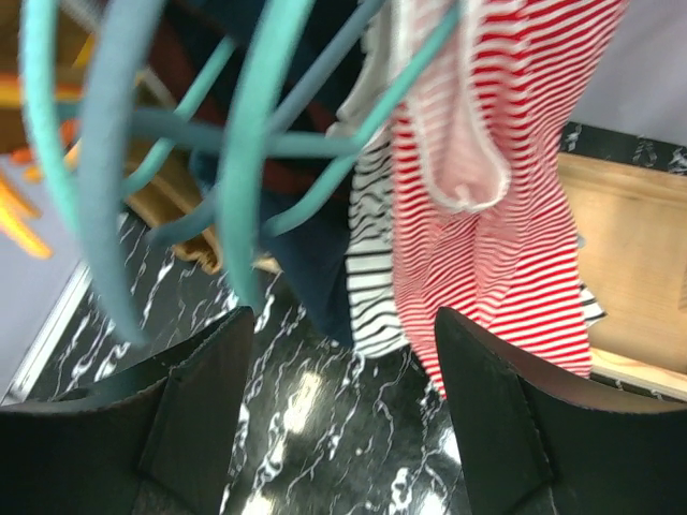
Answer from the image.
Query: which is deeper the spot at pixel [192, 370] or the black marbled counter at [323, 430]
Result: the black marbled counter at [323, 430]
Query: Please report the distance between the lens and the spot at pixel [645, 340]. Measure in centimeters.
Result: about 46.9 centimeters
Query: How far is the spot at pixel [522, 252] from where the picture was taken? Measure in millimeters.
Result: about 419 millimeters
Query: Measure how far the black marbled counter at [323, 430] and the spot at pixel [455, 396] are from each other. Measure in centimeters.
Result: about 43.1 centimeters
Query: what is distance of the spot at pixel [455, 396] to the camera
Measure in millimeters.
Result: about 121 millimeters
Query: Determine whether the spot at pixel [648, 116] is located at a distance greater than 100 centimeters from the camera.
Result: no
